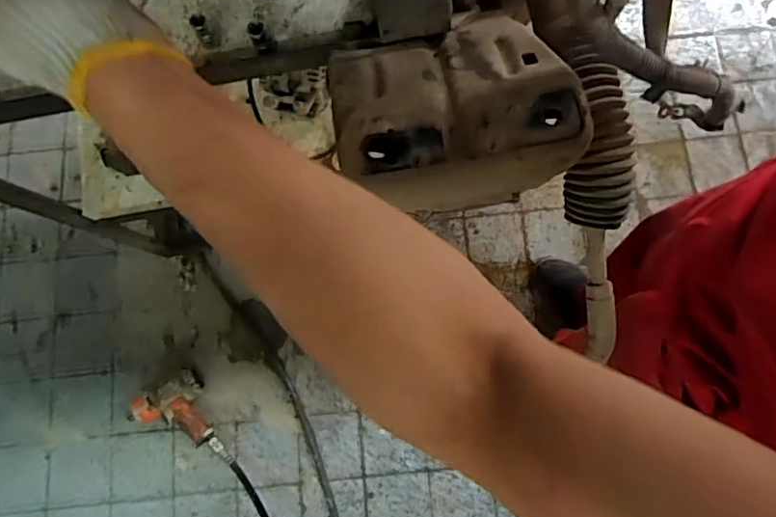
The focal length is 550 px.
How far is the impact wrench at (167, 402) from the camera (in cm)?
131.7
